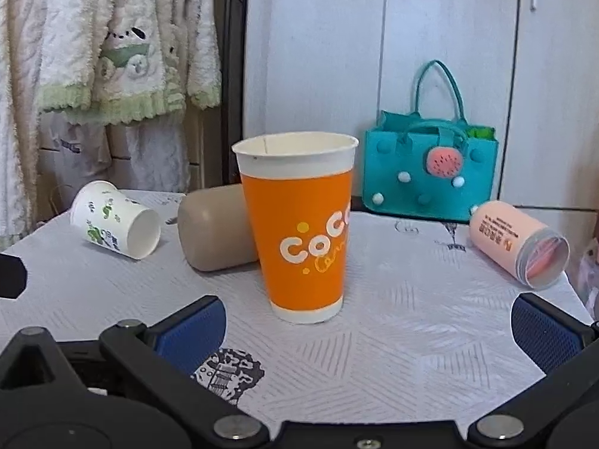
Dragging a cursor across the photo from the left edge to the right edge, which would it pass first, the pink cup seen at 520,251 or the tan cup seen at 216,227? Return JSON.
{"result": "the tan cup"}
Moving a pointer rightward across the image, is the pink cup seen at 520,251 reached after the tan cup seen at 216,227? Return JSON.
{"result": "yes"}
